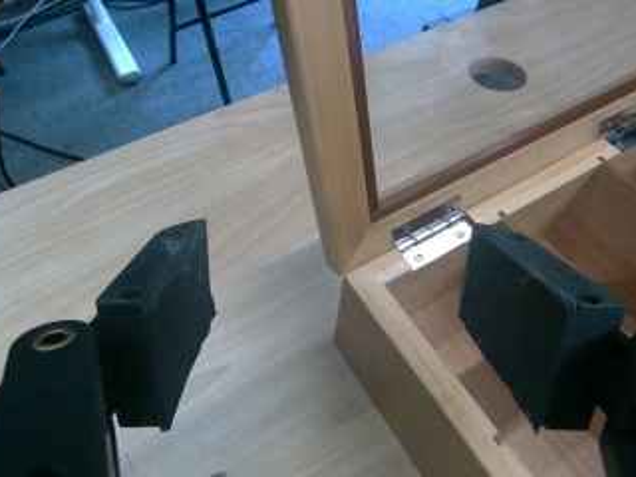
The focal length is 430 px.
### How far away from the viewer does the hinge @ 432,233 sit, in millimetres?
194 mm.

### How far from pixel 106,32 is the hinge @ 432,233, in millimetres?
1515 mm.

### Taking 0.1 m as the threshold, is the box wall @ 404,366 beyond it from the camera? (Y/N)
Y.

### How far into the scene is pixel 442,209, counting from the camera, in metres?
0.20 m.

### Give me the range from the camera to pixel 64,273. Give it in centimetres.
26 cm.

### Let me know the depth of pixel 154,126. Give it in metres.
1.19 m.

